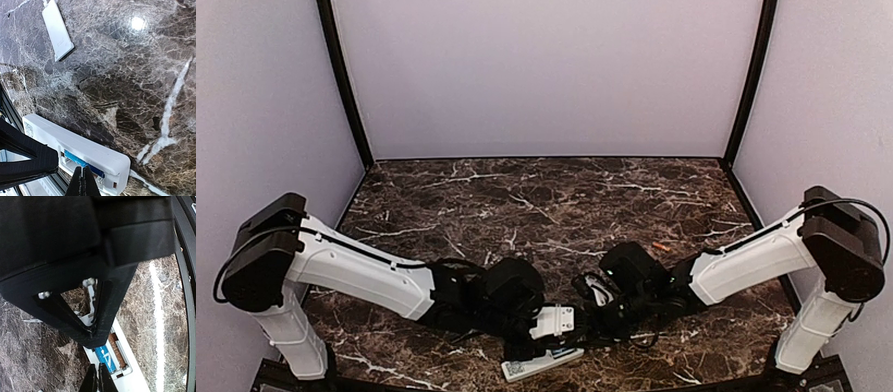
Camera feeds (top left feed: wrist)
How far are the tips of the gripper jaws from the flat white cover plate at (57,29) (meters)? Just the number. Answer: 0.121
